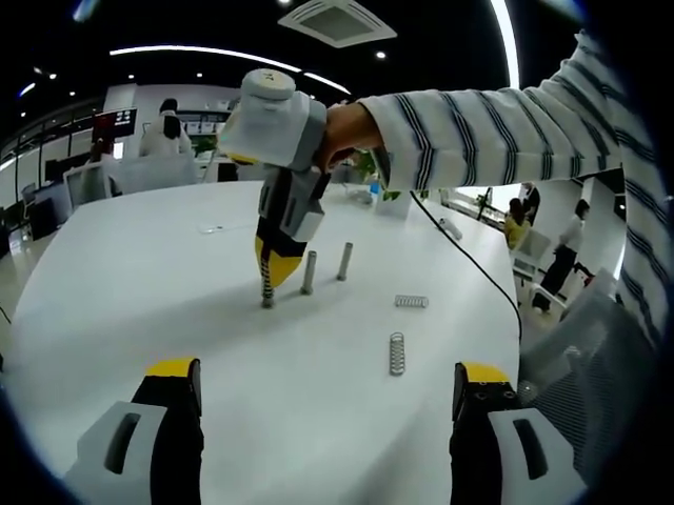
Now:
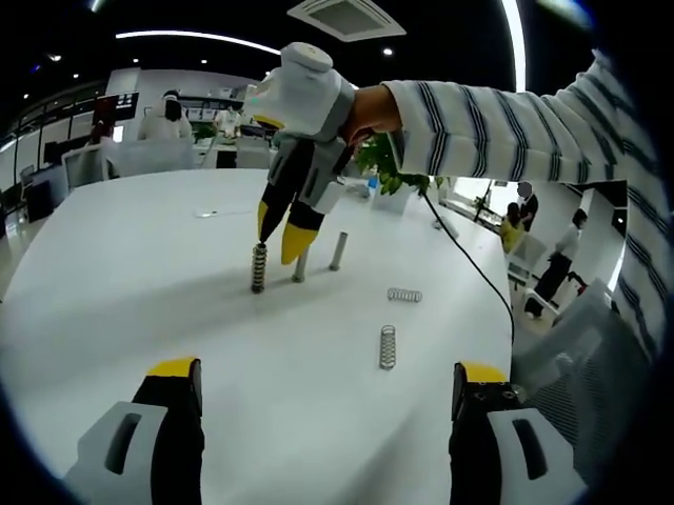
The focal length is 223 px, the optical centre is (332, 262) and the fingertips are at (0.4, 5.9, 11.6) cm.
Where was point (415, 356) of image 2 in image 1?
[423, 361]
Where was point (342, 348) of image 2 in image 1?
[352, 357]
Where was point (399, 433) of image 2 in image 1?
[404, 437]
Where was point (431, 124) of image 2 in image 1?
[416, 141]
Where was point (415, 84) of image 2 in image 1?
[393, 99]
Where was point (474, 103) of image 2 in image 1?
[458, 112]
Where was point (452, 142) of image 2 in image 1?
[439, 157]
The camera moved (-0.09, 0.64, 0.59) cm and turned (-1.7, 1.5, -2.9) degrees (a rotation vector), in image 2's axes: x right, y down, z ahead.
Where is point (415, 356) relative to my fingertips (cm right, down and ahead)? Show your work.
In image 1: (423, 361)
Lens distortion: too large to triangulate
Estimated depth ≈ 21.5 cm
Right of the camera ≈ 9.0 cm
Down from the camera ≈ 10.2 cm
Offset = (right, down, depth) - fingertips = (9.0, 10.2, 21.5) - (0.4, 5.9, 11.6) = (8.6, 4.3, 9.9) cm
If I closed now, would that point be between the fingertips? no
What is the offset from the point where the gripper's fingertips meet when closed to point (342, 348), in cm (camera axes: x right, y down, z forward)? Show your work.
In image 1: (352, 357)
Lens distortion: small
Without the rotation = (352, 357) rotated by (1.7, -1.5, 2.9) degrees = (341, 350)
Shift in y = 350 - 348 = 2 px, too small to triangulate
Estimated depth ≈ 20.6 cm
Right of the camera ≈ 1.0 cm
Down from the camera ≈ 8.5 cm
Offset = (right, down, depth) - fingertips = (1.0, 8.5, 20.6) - (0.4, 5.9, 11.6) = (0.6, 2.6, 9.0) cm
If I closed now, would that point be between the fingertips? no
